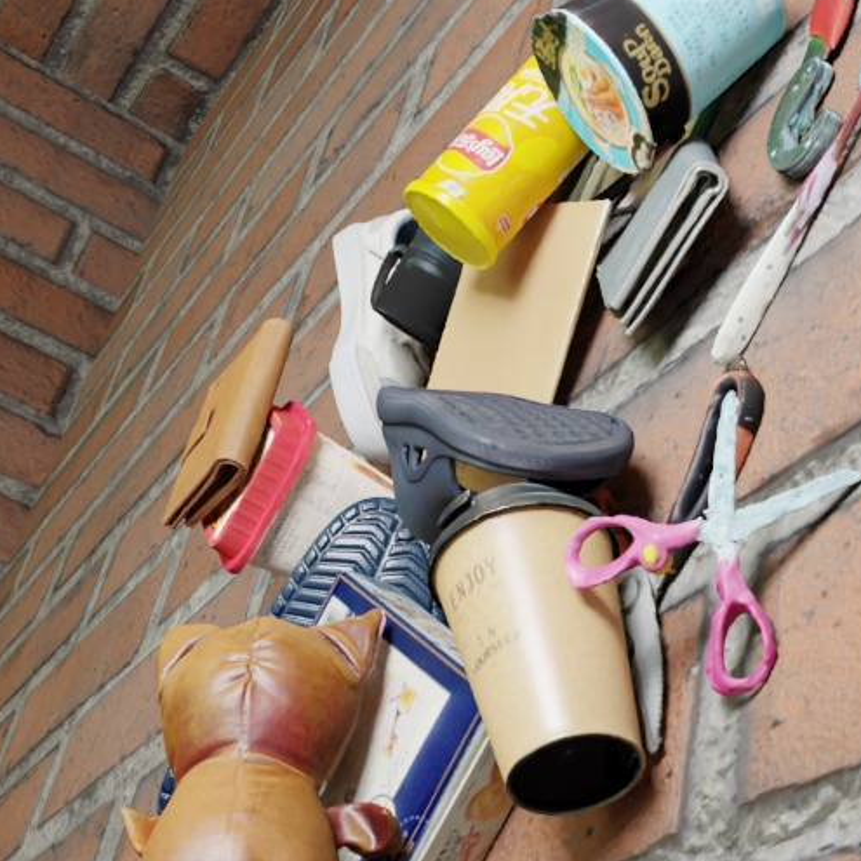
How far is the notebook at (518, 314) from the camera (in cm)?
101.6
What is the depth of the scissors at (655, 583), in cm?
77.1
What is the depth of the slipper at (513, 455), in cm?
87.2
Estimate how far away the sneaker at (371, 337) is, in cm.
122.2
